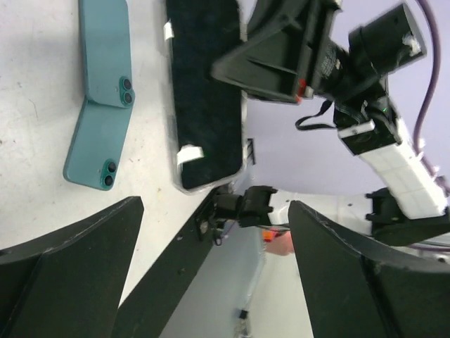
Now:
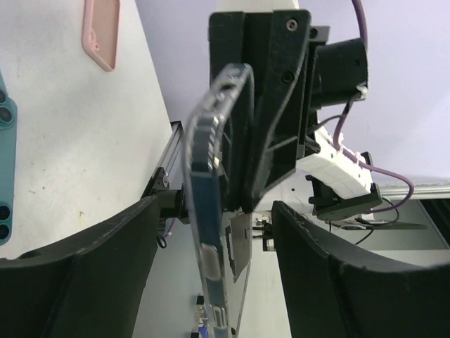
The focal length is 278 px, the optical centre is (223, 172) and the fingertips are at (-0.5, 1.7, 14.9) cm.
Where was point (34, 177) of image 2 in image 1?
[134, 150]
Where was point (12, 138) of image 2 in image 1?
[128, 116]
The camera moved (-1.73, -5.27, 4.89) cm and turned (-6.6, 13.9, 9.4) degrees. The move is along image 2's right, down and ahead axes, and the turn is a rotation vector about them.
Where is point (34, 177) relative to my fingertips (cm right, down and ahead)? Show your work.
Same point in image 1: (134, 150)
Lens distortion: small
Corrected for the turn = (134, 150) rotated by (6.6, -13.9, -9.4) degrees = (44, 136)
Shift in y = 136 - 177 = -41 px
Pixels from centre = 136 - 172 = -36 px
Depth = (focal length · move down - pixels from centre · move ahead) / shift = (278 · (-5.27) - (-36) · 4.89) / (-41) = (-1465.06 - (-176.04)) / (-41) = -1289.02 / (-41) = 31.4 cm
Right of the camera ≈ -21.6 cm
Down from the camera ≈ 0.6 cm
From the fingertips = (right, down, depth) - fingertips = (-21.6, 0.6, 31.4) - (-0.5, 1.7, 14.9) = (-21.1, -1.1, 16.5) cm
Would closing now pinch that exact spot? no
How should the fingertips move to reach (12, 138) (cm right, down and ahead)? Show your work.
Same point in image 1: (128, 116)
Lens distortion: small
Corrected for the turn = (128, 116) rotated by (6.6, -13.9, -9.4) degrees = (27, 97)
Shift in y = 97 - 138 = -41 px
Pixels from centre = 97 - 172 = -75 px
Depth = (focal length · move down - pixels from centre · move ahead) / shift = (278 · (-5.27) - (-75) · 4.89) / (-41) = (-1465.06 - (-366.75)) / (-41) = -1098.31 / (-41) = 26.8 cm
Right of the camera ≈ -20.7 cm
Down from the camera ≈ -3.3 cm
From the fingertips = (right, down, depth) - fingertips = (-20.7, -3.3, 26.8) - (-0.5, 1.7, 14.9) = (-20.2, -5.0, 11.9) cm
Would closing now pinch that exact spot? no
